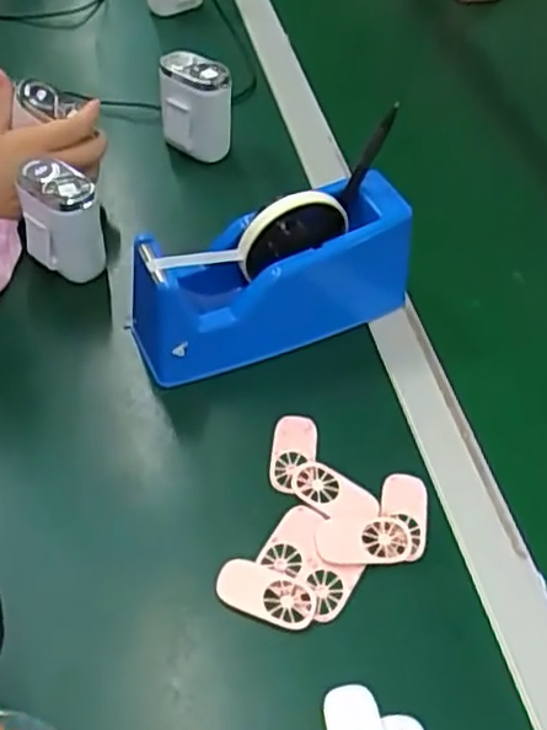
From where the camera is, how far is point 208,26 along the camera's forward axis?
87.8cm

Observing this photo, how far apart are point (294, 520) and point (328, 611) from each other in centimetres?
6.0

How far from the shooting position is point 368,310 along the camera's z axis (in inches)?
22.68

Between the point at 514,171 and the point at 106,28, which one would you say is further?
the point at 514,171

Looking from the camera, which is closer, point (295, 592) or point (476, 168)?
point (295, 592)

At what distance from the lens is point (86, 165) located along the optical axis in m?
0.61

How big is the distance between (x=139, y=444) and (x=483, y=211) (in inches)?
28.54

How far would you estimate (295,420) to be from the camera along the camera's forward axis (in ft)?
1.72

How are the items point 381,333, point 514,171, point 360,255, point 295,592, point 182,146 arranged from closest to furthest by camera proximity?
1. point 295,592
2. point 360,255
3. point 381,333
4. point 182,146
5. point 514,171

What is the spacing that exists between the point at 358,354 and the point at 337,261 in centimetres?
8.9

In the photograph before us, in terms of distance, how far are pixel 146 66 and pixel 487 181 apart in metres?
0.49

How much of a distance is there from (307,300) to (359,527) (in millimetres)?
162

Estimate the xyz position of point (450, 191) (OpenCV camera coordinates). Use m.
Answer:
(0.251, -0.247, 1.069)

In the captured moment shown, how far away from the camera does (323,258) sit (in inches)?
20.32

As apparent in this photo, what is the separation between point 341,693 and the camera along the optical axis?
41.9cm

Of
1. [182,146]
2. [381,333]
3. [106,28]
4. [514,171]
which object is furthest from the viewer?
[514,171]

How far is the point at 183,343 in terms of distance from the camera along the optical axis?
51.2cm

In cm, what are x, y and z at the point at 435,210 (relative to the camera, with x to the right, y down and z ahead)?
(23.3, -22.1, 108.2)

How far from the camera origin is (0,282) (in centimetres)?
59.5

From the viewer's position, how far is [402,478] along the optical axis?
504 mm

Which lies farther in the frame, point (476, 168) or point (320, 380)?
point (476, 168)

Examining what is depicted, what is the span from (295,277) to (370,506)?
0.524 ft

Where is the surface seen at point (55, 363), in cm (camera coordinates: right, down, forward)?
(-16.9, -0.1, 58.3)
